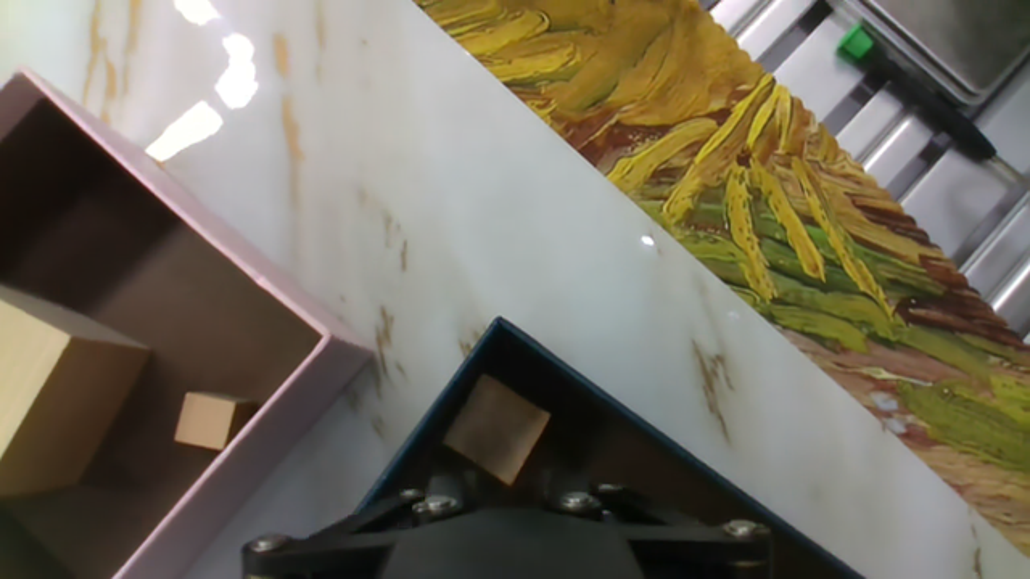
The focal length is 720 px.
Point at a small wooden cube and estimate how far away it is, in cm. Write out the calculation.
Location: (496, 431)
Edges: (463, 408), (532, 450)
Apparent span = √((532 − 463)² + (450 − 408)²) = 81 px
Physical span ≈ 3.2 cm
Distance = focal length × physical span / apparent span = 720 × 3.2 / 81 = 28.4 cm
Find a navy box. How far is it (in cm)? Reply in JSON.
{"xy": [583, 428], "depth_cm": 29.9}
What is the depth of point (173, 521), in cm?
22.9
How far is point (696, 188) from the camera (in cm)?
31.9
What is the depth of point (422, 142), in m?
0.32
